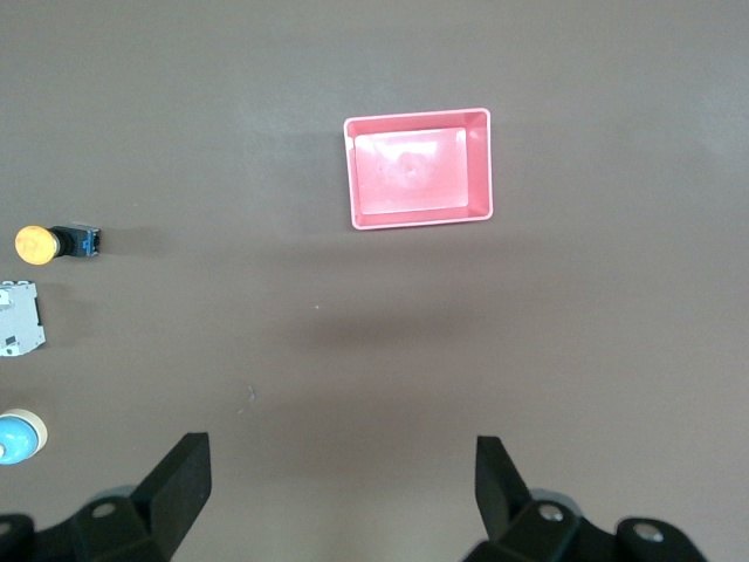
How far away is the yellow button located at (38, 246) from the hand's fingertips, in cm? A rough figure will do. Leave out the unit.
44

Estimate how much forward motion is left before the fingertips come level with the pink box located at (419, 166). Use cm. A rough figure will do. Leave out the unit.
37

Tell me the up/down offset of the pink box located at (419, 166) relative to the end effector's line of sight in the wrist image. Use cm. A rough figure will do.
15 up

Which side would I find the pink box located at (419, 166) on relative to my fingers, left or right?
right

